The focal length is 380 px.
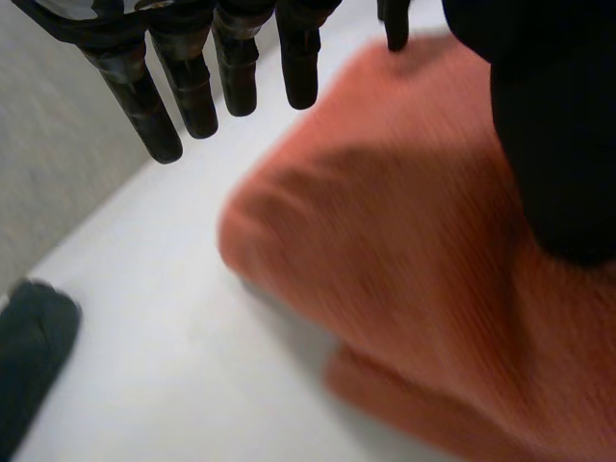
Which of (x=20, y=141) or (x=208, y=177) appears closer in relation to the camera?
(x=208, y=177)

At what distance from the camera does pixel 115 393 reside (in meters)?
0.237

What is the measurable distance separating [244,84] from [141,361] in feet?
0.622

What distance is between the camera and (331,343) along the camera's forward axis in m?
0.176

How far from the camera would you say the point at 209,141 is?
20.58 inches

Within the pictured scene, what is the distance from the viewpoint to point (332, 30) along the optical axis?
0.560 metres

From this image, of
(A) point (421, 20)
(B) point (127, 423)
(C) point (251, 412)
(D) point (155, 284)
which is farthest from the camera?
(A) point (421, 20)

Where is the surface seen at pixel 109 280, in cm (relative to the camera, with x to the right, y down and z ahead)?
(-19.9, 4.6, 37.5)

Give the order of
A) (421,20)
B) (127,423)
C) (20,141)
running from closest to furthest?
(127,423)
(421,20)
(20,141)

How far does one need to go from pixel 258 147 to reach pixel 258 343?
24.3cm

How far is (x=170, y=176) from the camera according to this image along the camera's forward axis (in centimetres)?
51.6

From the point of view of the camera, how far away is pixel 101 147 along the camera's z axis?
63.5cm

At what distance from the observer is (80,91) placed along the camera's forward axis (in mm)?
599

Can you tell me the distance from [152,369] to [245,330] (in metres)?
0.072

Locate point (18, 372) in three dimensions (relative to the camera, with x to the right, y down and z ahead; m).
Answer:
(-0.205, 0.098, 0.265)

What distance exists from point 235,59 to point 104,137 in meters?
0.590

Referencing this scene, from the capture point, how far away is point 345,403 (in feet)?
0.508

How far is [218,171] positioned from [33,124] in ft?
1.247

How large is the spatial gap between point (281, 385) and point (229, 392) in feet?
0.103

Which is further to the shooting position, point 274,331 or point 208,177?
point 208,177

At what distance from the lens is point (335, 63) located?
442 millimetres

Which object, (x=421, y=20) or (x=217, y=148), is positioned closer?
(x=421, y=20)

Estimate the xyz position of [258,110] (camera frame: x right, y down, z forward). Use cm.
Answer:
(-6.6, -16.1, 48.9)
